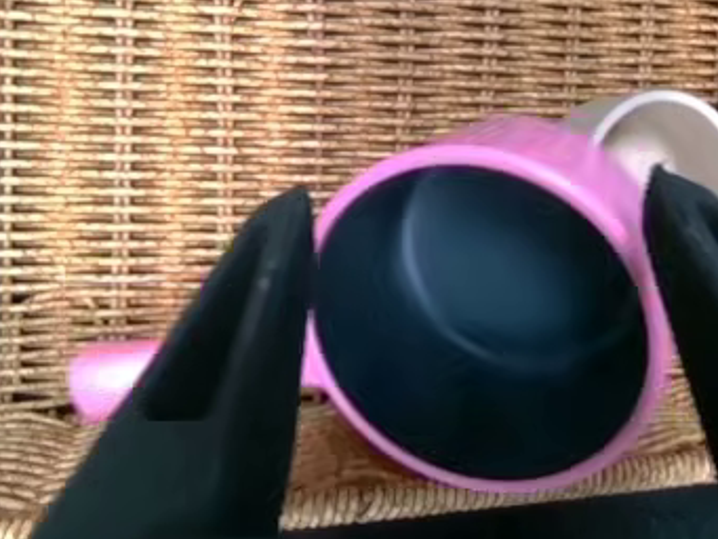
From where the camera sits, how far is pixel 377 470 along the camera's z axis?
180 millimetres

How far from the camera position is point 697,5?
0.228 m

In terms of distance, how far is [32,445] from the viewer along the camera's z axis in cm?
19.2

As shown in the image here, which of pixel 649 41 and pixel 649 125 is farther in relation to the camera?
pixel 649 41

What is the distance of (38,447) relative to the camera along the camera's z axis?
0.626 feet

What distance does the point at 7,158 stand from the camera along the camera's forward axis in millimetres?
206

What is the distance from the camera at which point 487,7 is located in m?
0.218

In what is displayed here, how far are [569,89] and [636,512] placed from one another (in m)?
0.165

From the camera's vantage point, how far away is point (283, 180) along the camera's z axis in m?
0.218

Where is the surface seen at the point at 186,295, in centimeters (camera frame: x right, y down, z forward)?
(-5.3, 0.8, 22.1)

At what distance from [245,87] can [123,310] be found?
0.258 ft

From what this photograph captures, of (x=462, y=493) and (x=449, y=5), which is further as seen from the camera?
(x=449, y=5)

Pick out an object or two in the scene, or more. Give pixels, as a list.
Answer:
- pan (489,323)

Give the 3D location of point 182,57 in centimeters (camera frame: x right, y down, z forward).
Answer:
(-5.3, -6.4, 20.8)

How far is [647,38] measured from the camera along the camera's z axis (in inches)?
8.94

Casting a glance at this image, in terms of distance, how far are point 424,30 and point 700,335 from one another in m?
0.151

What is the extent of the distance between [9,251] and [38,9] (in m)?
0.071

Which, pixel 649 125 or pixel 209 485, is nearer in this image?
pixel 209 485
